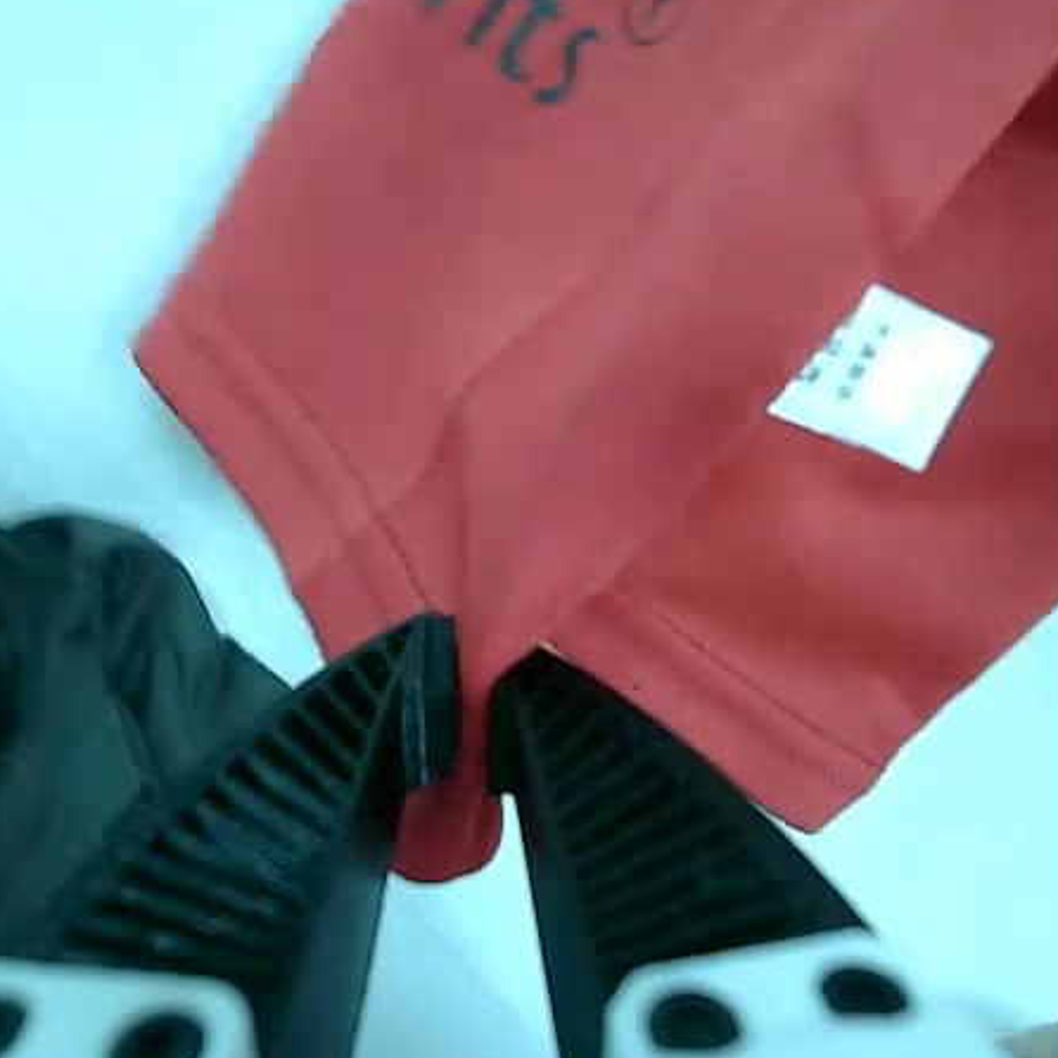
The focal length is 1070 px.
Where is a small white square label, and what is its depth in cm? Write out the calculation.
Position in the image: (881, 375)
Edge pixels: (847, 445), (917, 302)
Size in pixels = √((917 − 847)² + (445 − 302)²) = 159 px
True size ≈ 2.8 cm
Depth = focal length × true size ÷ size in pixels = 1070 × 2.8 ÷ 159 = 18.8 cm
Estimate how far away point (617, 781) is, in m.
0.100
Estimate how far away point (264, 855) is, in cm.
9.0
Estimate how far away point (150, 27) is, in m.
0.188
